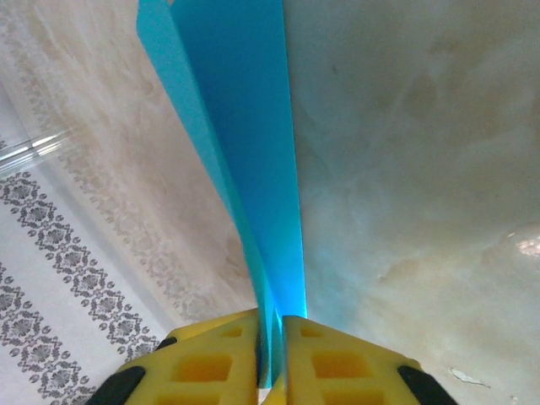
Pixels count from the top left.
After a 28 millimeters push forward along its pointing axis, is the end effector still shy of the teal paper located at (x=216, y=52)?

Yes

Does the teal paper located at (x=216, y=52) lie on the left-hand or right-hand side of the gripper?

Left

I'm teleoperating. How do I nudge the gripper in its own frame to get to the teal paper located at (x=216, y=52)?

Left 17 millimeters; up 71 millimeters; forward 40 millimeters

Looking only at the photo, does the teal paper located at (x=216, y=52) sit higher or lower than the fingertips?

Higher

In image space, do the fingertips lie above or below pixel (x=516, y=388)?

Above

